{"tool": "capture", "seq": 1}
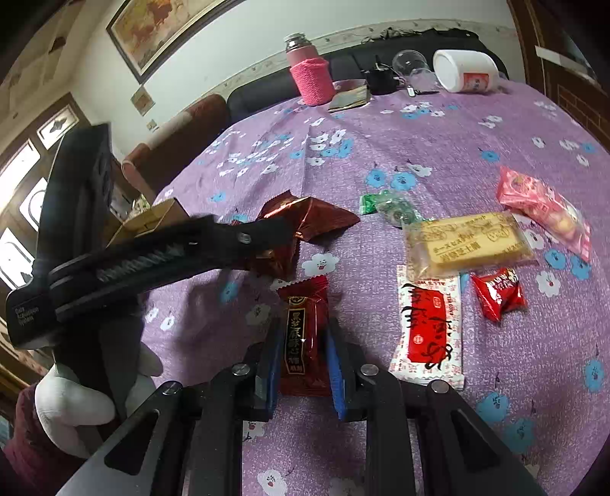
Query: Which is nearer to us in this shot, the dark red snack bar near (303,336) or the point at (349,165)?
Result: The dark red snack bar near (303,336) is the nearer one.
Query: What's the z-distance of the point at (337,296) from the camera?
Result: About 14.2 centimeters from the camera.
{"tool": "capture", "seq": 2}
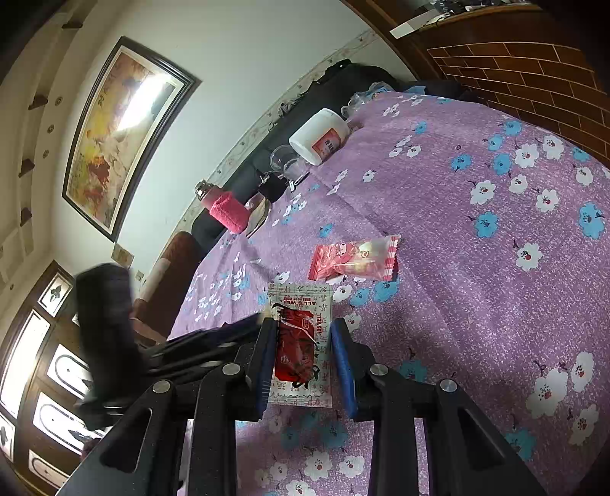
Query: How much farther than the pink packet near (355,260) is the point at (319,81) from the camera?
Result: Something like 97.4 centimeters.
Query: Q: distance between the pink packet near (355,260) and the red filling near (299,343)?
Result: That's roughly 10.1 centimeters.
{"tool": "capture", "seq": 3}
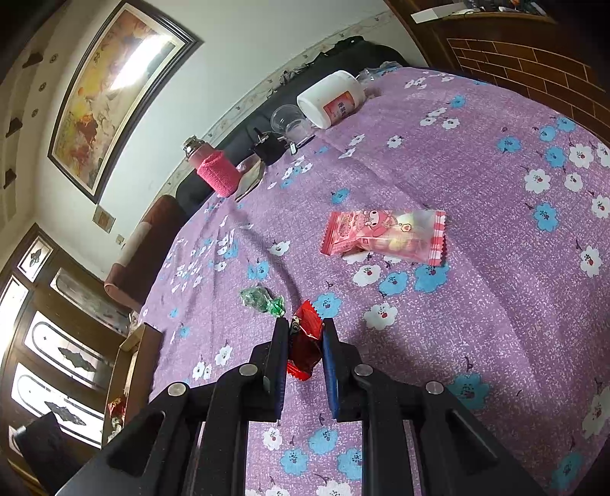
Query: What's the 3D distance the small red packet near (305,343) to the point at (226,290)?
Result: I'd say 19.2 centimeters.
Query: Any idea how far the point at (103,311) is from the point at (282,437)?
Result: Around 357.5 centimeters, point to point.
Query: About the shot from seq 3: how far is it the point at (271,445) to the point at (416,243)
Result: Close to 16.5 centimeters.
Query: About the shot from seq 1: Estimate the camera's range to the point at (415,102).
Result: About 27.8 centimeters from the camera.
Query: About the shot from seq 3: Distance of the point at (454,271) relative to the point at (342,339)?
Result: Around 8.2 centimeters, point to point.
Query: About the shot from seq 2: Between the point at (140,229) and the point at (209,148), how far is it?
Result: Around 115.0 centimeters.
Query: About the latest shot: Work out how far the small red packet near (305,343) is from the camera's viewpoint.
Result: Approximately 11.4 centimeters.
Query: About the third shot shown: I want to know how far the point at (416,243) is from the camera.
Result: About 13.4 centimeters from the camera.
